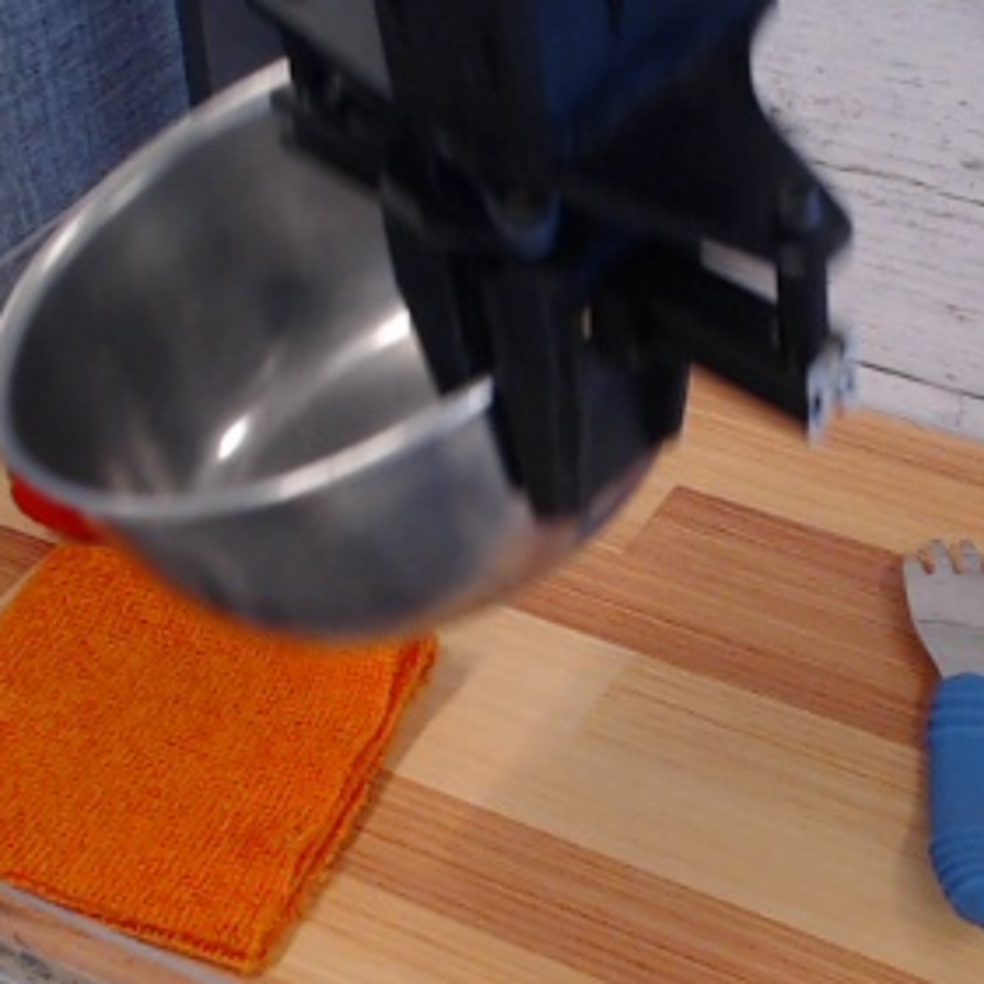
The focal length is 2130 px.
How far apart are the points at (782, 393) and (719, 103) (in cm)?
3.6
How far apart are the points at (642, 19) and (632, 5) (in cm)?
0.3
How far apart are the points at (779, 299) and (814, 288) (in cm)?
0.4
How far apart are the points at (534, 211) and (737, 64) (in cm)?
3.4
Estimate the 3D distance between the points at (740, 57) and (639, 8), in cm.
1.7
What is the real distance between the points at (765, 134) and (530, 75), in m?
0.03
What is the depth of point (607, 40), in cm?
25.6
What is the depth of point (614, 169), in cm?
25.8
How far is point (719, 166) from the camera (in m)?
0.26
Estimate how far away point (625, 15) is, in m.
0.26
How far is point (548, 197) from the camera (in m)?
0.28
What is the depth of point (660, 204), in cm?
25.3
